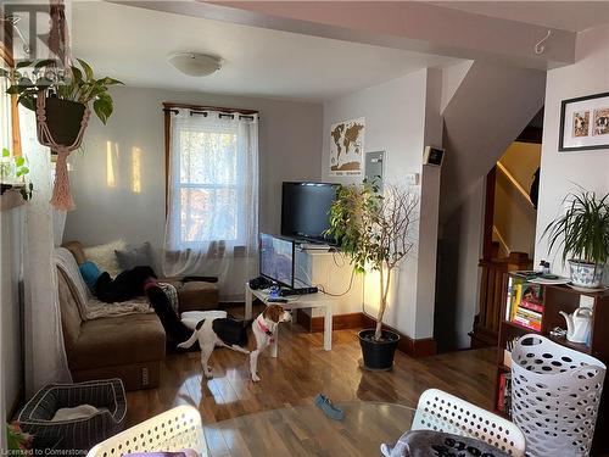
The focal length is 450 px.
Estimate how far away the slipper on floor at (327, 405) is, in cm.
233.4
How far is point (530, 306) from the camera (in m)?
2.595
